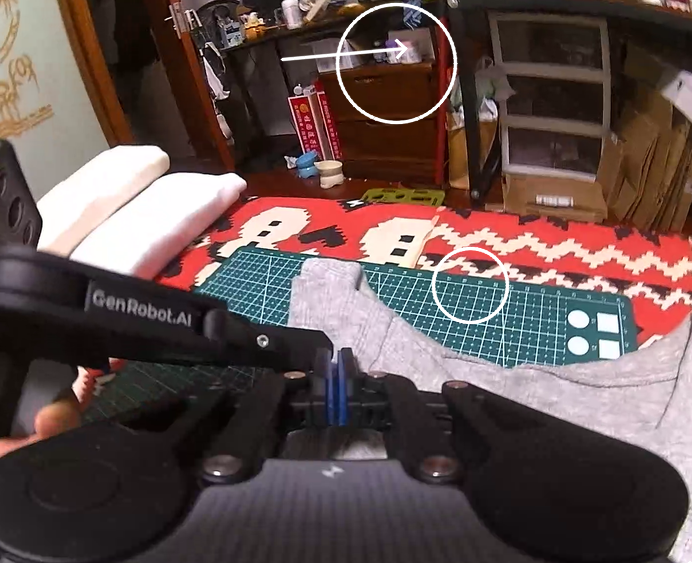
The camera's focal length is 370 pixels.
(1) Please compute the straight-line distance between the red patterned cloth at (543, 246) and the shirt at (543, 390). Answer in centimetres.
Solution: Estimated: 12.9 centimetres.
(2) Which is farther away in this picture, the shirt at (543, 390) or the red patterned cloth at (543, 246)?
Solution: The red patterned cloth is more distant.
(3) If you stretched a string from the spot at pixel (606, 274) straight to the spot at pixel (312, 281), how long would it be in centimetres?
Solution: It's about 19.1 centimetres.
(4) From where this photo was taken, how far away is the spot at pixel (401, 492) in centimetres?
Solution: Its depth is about 5.4 centimetres.
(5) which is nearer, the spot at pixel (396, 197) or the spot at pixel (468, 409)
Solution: Pretty sure it's the spot at pixel (468, 409).
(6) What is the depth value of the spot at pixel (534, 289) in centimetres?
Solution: 20.2 centimetres.
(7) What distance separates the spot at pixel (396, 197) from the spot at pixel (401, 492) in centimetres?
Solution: About 139.4 centimetres apart.
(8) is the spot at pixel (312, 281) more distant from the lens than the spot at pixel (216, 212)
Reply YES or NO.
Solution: NO
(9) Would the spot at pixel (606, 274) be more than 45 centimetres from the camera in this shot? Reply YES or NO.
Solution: NO
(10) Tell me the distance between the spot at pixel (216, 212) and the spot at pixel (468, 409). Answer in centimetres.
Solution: I'd say 33.7 centimetres.
